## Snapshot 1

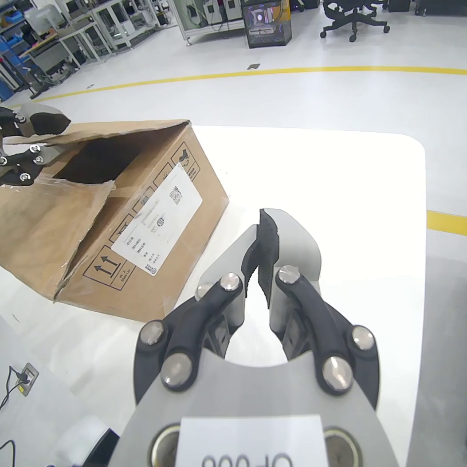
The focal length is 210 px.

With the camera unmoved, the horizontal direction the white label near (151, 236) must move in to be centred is right.
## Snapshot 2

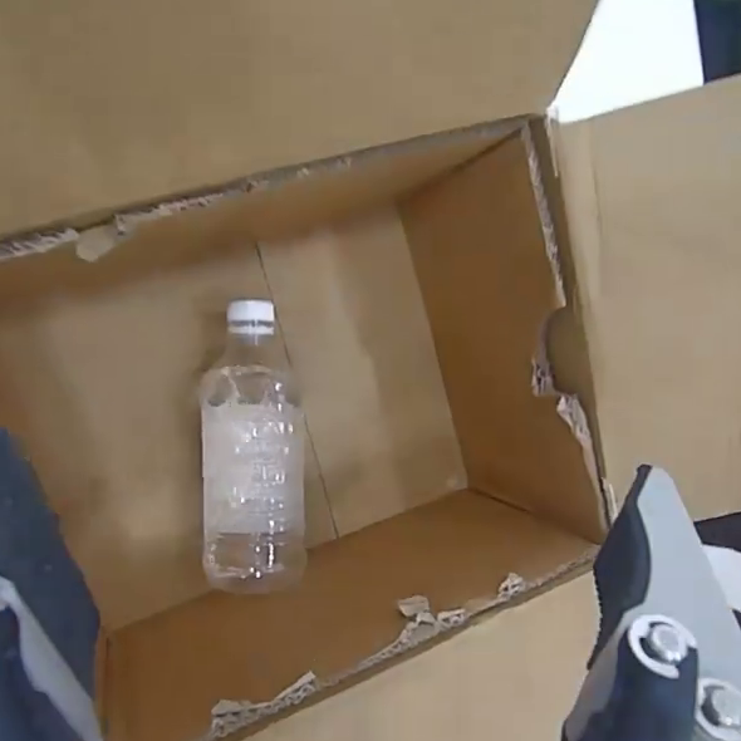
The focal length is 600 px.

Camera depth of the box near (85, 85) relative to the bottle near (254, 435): closer.
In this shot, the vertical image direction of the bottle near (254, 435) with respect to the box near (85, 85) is down.
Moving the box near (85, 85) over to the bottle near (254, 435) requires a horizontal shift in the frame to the right.
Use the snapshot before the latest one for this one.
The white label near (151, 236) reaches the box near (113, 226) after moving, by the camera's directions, 15 millimetres left, 12 millimetres up and 44 millimetres back.
